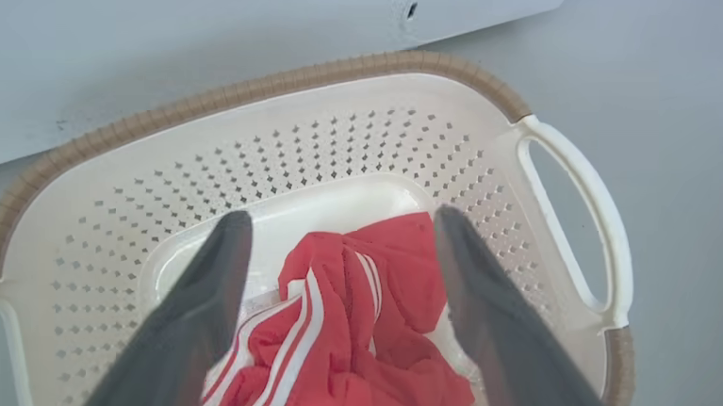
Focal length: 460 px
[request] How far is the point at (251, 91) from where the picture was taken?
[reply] I'd estimate 25.5 cm.
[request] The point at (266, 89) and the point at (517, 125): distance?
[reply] Somewhere around 14.9 cm.
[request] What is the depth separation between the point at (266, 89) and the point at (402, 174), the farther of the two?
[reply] It's 13.1 cm farther away.
